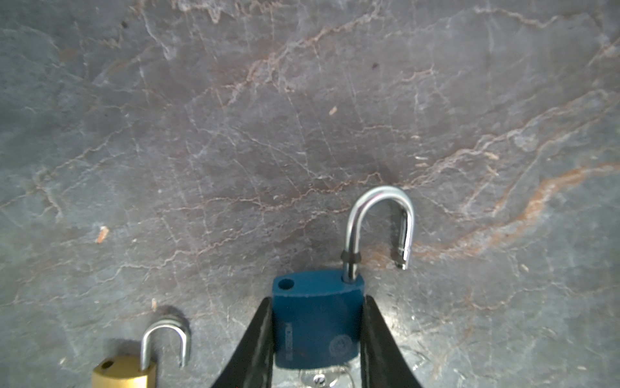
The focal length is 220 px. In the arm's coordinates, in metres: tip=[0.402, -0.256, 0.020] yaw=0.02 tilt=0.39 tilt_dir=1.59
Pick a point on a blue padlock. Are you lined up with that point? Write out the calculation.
Blue padlock: at (317, 322)
Going straight down, the gripper lands at: (312, 312)
Error right in the picture: about 0.002 m
Error up in the picture: about 0.007 m (measured in the arm's xy plane; from this camera angle, the point appears below the landing spot)
Picture right, in the arm's axes = (cos(yaw), sin(yaw)) = (cos(0.02), sin(0.02)) = (1.000, 0.020)
Picture up, in the arm's axes = (-sin(yaw), cos(yaw)) = (-0.020, 1.000)
Move = error right * picture right + error up * picture up = 0.002 * (1.000, 0.020) + 0.007 * (-0.020, 1.000) = (0.002, 0.007) m
New position = tip + move = (0.402, -0.256) + (0.002, 0.007) = (0.404, -0.249) m
Length of the move = sqrt(0.002^2 + 0.007^2) = 0.007 m
Lined up (within 0.02 m)? 0.007 < 0.02, so yes
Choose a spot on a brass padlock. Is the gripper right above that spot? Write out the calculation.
Brass padlock: at (125, 372)
Going straight down, the gripper lands at: (312, 312)
Error right in the picture: about -0.087 m
Error up in the picture: about -0.029 m
Picture right, in the arm's axes = (cos(yaw), sin(yaw)) = (cos(0.02), sin(0.02)) = (1.000, 0.020)
Picture up, in the arm's axes = (-sin(yaw), cos(yaw)) = (-0.020, 1.000)
Move = error right * picture right + error up * picture up = -0.087 * (1.000, 0.020) + (-0.029) * (-0.020, 1.000) = (-0.086, -0.031) m
New position = tip + move = (0.402, -0.256) + (-0.086, -0.031) = (0.316, -0.287) m
Length of the move = sqrt((-0.086)^2 + (-0.031)^2) = 0.091 m
Lined up (within 0.02 m)? 0.091 >= 0.02, so no
